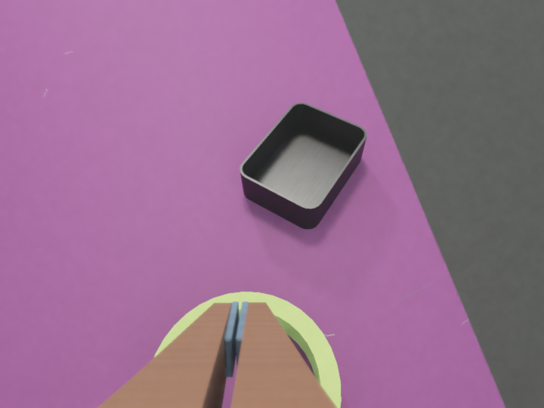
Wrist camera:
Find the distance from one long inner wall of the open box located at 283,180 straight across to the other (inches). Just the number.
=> 2.2
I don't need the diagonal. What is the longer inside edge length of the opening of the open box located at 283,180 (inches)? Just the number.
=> 3.0
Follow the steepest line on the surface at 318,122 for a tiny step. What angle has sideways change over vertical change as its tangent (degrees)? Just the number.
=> 0
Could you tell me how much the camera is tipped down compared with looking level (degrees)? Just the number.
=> 57
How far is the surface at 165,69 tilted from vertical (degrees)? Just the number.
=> 90
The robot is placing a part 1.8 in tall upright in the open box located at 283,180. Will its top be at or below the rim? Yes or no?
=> No
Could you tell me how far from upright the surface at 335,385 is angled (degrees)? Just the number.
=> 90
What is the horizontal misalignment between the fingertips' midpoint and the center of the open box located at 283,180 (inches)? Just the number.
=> 5.7
